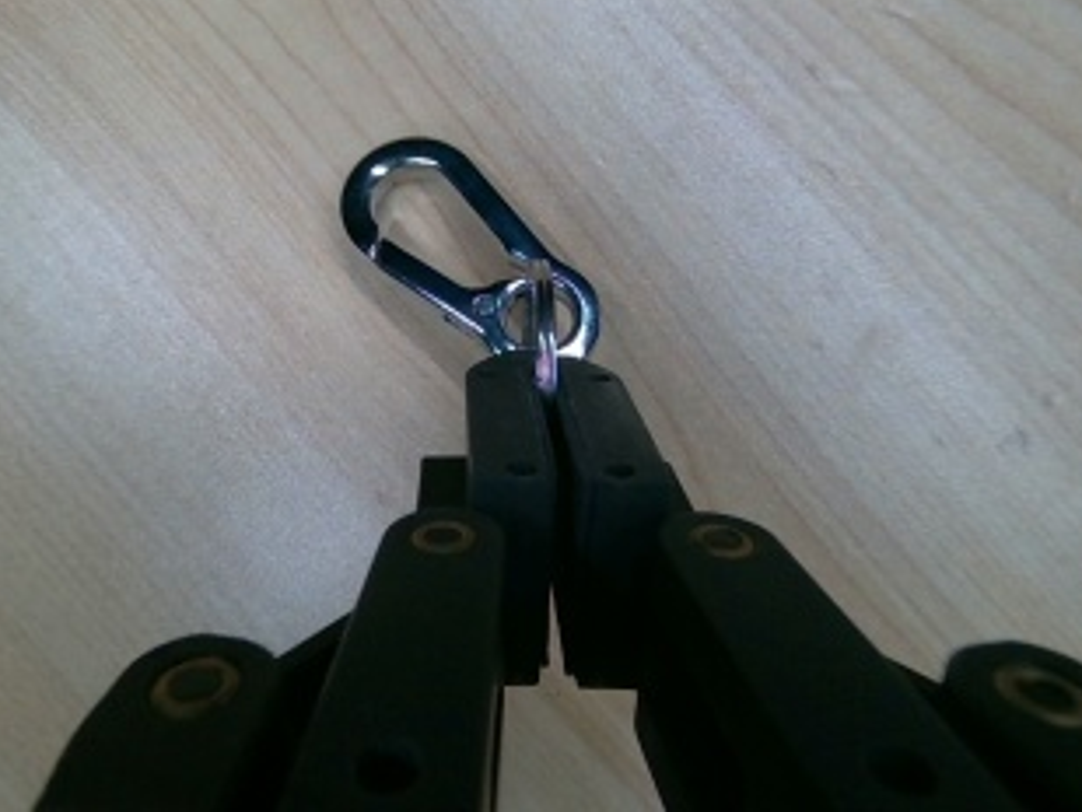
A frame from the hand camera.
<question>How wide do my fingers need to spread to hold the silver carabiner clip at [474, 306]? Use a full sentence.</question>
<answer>The real-world width of the silver carabiner clip at [474, 306] is close to 0.8 inches.</answer>
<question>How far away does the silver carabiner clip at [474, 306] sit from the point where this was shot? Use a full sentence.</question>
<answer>Measured from the camera, the silver carabiner clip at [474, 306] is 4.4 inches away.</answer>
